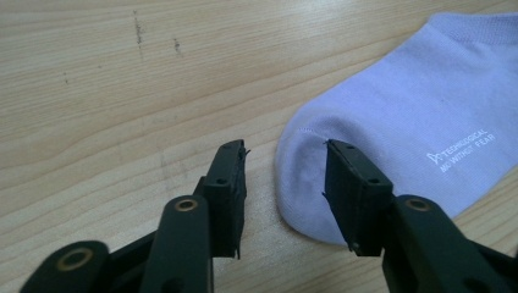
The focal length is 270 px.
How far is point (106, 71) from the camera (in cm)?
14.8
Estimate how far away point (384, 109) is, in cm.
13.6
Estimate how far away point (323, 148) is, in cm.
10.7
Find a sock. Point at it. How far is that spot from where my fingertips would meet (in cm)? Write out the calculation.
Where the fingertips would meet: pixel (281, 164), depth ≈ 11.4 cm
Sock: pixel (423, 110), depth ≈ 13.6 cm
Forward = object depth − fingertip depth = 13.6 − 11.4 = 2.2 cm
Right of the fingertips ≈ 7.5 cm
Down from the fingertips ≈ -2.6 cm
Total distance = √(forward² + right² + down²) = √(2.2² + 7.5² + (-2.6)²) = 8.2 cm
